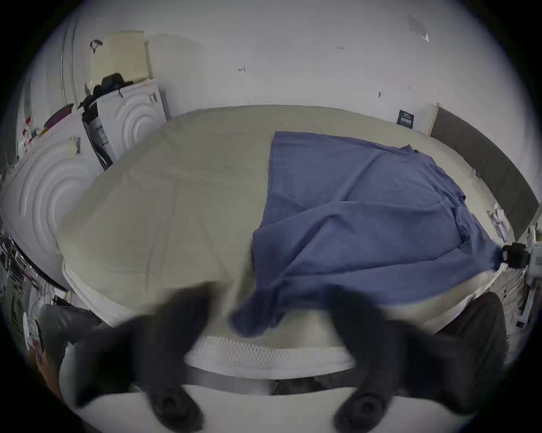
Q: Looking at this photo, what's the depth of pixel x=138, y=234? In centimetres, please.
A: I'd estimate 21.4 cm.
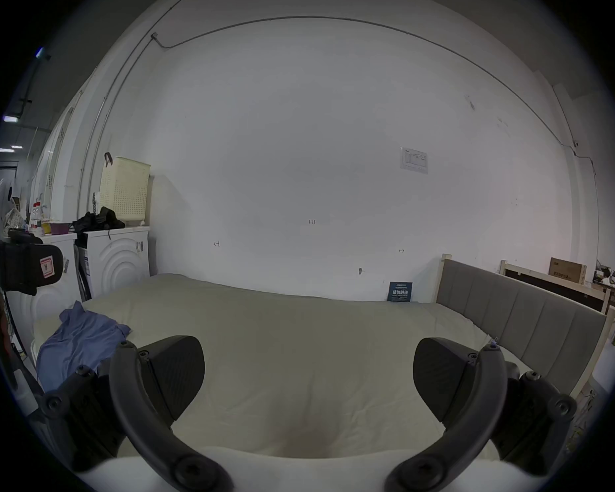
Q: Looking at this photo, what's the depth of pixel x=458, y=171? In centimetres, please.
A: I'd estimate 106.9 cm.
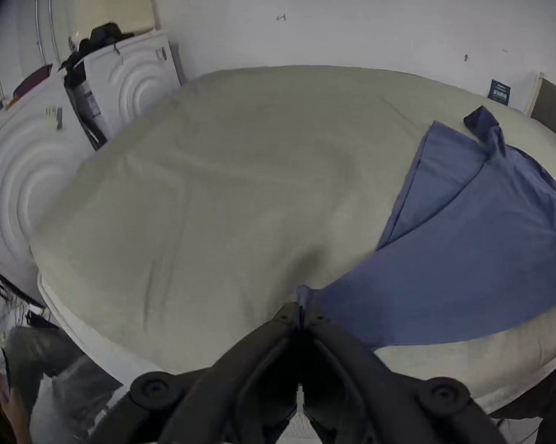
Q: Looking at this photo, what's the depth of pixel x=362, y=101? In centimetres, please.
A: I'd estimate 41.0 cm.
